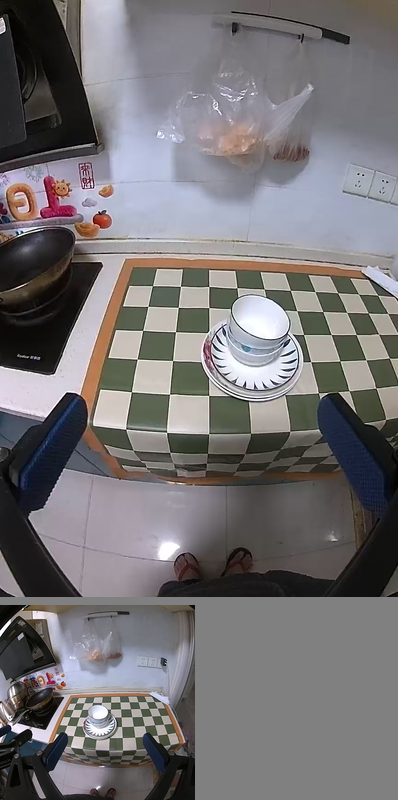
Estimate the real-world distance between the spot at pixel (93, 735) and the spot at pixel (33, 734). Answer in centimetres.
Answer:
The real-world distance between the spot at pixel (93, 735) and the spot at pixel (33, 734) is approximately 49.8 centimetres.
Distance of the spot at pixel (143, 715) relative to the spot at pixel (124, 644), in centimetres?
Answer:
Between the spot at pixel (124, 644) and the spot at pixel (143, 715), the distance is 53.5 centimetres.
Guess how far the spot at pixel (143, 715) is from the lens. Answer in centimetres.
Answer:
From the look of it, the spot at pixel (143, 715) is 58.5 centimetres from the camera.
